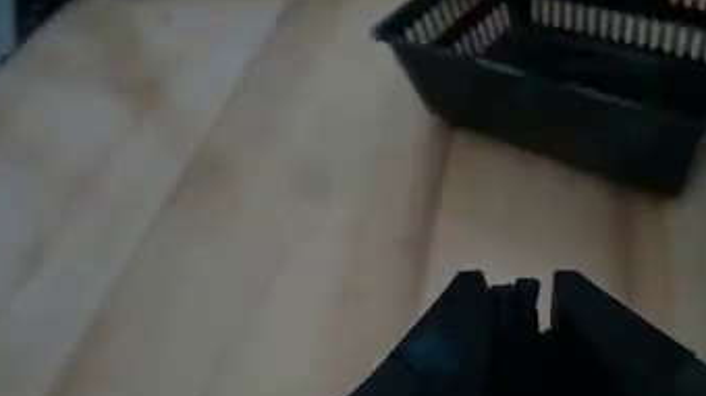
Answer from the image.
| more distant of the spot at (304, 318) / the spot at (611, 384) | the spot at (304, 318) |
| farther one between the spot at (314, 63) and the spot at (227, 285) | the spot at (314, 63) |
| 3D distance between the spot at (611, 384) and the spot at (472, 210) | 0.217 meters |
